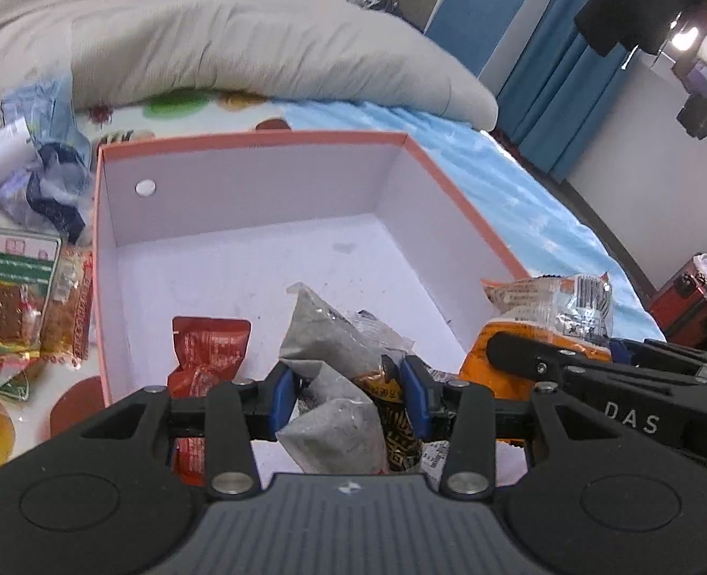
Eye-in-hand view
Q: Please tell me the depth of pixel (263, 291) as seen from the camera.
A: 0.366 m from the camera.
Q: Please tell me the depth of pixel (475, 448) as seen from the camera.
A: 0.072 m from the camera.
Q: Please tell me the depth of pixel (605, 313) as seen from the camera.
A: 0.178 m from the camera.
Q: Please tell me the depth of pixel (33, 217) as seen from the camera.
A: 0.277 m from the camera.
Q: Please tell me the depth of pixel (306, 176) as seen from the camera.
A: 0.386 m from the camera.
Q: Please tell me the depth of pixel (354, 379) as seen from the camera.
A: 0.140 m from the camera.
